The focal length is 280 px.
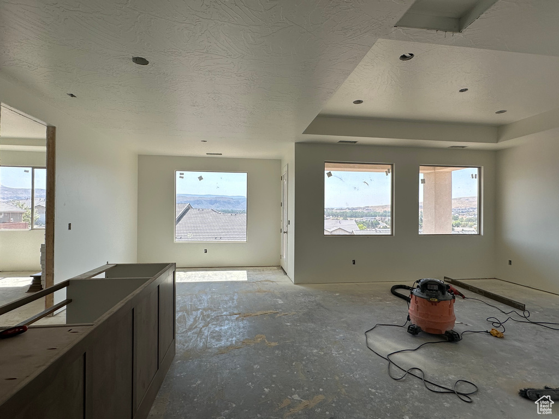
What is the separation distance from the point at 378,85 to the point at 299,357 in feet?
10.9

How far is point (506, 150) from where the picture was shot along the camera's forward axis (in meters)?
5.84

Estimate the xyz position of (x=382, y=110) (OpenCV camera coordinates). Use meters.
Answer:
(1.68, -1.62, 4.61)

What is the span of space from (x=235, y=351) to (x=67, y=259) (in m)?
2.95

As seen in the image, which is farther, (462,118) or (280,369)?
(462,118)

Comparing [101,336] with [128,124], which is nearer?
[101,336]

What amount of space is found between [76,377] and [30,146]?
7222 millimetres

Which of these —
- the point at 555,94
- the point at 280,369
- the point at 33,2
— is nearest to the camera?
the point at 33,2

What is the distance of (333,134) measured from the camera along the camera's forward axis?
495 centimetres

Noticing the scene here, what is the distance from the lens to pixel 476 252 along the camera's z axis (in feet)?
19.5

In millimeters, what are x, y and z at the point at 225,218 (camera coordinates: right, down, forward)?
(-1374, 228, 7121)

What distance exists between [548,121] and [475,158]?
4.89 feet

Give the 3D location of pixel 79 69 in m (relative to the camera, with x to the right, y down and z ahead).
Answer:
(-1.87, -1.32, 2.63)

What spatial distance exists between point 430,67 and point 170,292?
3.62m

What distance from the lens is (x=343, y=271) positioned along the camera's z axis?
557 centimetres

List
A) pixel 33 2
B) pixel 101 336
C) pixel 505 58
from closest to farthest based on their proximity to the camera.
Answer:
pixel 101 336 < pixel 33 2 < pixel 505 58

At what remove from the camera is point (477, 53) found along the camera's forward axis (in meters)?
2.83

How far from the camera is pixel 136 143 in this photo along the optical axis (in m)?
5.63

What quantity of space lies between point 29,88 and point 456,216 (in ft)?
23.7

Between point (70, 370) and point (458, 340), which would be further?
point (458, 340)

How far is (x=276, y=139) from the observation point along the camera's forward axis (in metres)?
5.26

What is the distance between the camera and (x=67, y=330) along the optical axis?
121cm

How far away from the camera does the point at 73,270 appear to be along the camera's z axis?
4.17 meters
